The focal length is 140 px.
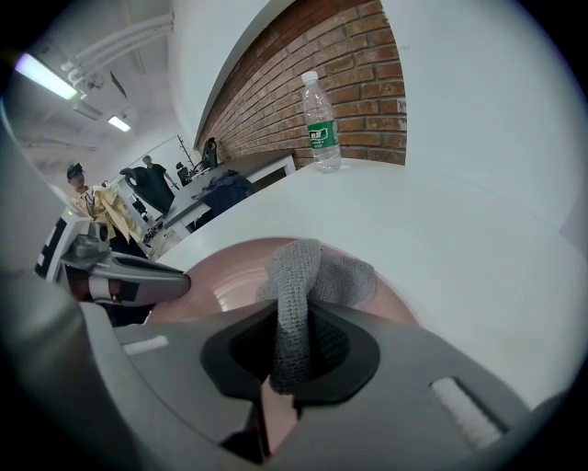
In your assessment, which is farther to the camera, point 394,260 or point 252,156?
point 252,156

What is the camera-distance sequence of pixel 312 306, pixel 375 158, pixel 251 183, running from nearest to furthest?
pixel 312 306, pixel 375 158, pixel 251 183

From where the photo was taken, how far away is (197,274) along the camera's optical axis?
13.9cm

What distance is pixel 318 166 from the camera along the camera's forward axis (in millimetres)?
331

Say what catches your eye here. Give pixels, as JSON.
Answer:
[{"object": "grey knitted cloth", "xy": [322, 276]}]

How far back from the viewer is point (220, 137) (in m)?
1.584

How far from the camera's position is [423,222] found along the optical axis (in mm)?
143

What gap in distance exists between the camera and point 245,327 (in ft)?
0.199

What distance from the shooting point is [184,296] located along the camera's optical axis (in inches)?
5.00

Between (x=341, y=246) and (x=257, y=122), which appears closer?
(x=341, y=246)

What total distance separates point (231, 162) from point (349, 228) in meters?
1.430

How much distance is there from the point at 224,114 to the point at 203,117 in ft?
1.851

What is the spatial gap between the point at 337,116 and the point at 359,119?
100 mm

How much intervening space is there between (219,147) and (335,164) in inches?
91.50

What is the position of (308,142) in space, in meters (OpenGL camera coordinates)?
(0.076, 0.466, -0.674)

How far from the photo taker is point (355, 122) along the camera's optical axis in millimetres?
440

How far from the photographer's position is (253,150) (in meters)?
1.153

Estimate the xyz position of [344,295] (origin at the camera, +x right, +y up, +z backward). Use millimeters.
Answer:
(43, -58, -109)
